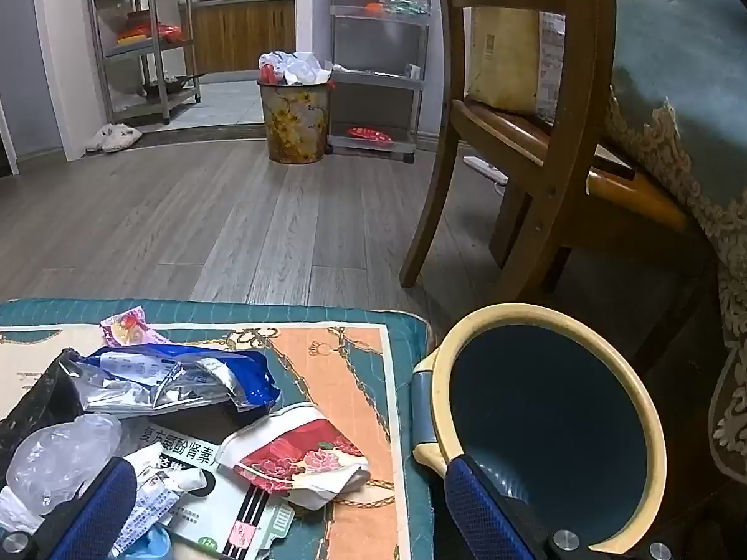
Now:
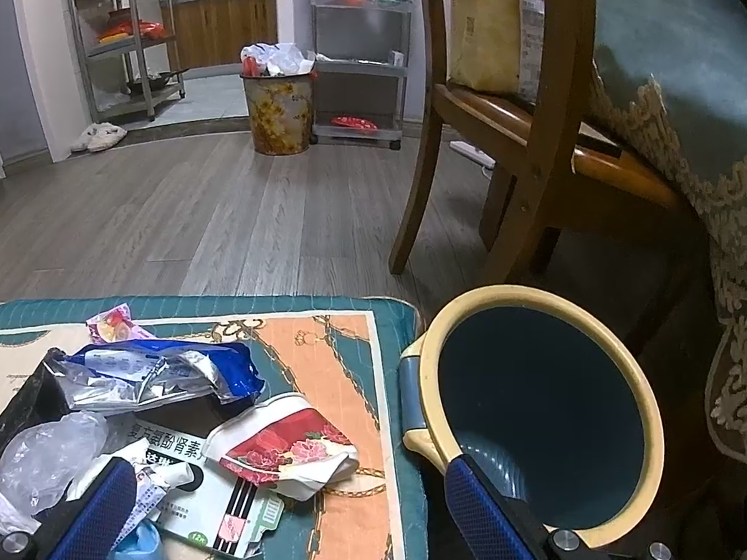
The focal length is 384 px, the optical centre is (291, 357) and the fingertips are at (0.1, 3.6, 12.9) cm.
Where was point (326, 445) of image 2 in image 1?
[338, 455]
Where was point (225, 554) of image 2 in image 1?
[235, 559]
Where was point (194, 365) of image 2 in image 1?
[211, 372]
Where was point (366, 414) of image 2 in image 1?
[378, 426]
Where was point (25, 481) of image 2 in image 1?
[37, 481]
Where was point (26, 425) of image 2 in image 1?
[40, 424]
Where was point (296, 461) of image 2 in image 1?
[309, 470]
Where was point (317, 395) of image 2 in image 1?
[330, 406]
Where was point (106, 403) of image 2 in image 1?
[121, 406]
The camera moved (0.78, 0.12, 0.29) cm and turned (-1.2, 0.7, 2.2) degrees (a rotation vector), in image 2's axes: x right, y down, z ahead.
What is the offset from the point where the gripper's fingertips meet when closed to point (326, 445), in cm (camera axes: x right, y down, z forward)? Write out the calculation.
In image 1: (338, 455)
Lens distortion: small
With the camera's turn undone = (338, 455) rotated by (1.2, -0.7, -2.2) degrees = (337, 445)
Shift in x = 337 - 326 = 11 px
Pixels from centre = 337 - 291 = 46 px
Depth = (focal length · move right - pixels from centre · move ahead) / shift = (384 · 0.78 - 46 · 0.29) / 11 = (299.52 - 13.34) / 11 = 286.18 / 11 = 26.0 cm
Right of the camera = (x - centre x) · depth / focal length = (326 - 291) · 26.0 / 384 = 2.4 cm
Down from the camera = (y - centre y) · depth / focal length = (445 - 357) · 26.0 / 384 = 6.0 cm
Offset = (right, down, depth) - fingertips = (2.4, 6.0, 26.0) - (0.1, 3.6, 12.9) = (2.3, 2.4, 13.1) cm
Between the fingers? no
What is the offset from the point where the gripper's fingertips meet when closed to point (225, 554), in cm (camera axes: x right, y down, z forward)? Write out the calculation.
In image 1: (235, 559)
Lens distortion: too large to triangulate
Depth ≈ 21.1 cm
Right of the camera ≈ -4.0 cm
Down from the camera ≈ 12.1 cm
Offset = (right, down, depth) - fingertips = (-4.0, 12.1, 21.1) - (0.1, 3.6, 12.9) = (-4.1, 8.5, 8.2) cm
Between the fingers? no
